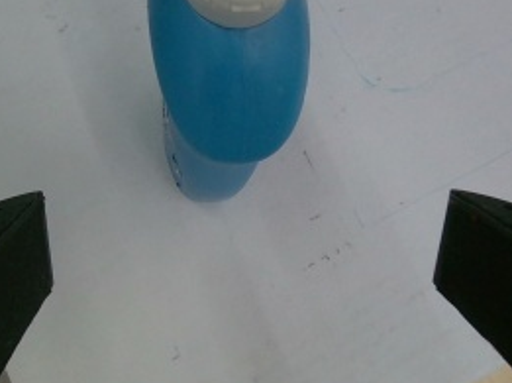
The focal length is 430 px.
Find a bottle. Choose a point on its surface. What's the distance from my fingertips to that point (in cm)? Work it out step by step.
Where the fingertips would meet: at (237, 208), depth ≈ 11.2 cm
Bottle: at (228, 6), depth ≈ 11.2 cm
Forward = object depth - fingertip depth = 11.2 - 11.2 = 0.0 cm
Right of the fingertips ≈ -0.2 cm
Down from the fingertips ≈ -5.3 cm
Total distance = √(forward² + right² + down²) = √(0.0² + (-0.2)² + (-5.3)²) = 5.3 cm
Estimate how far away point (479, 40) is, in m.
0.317
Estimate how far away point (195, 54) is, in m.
0.128
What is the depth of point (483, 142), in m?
0.306
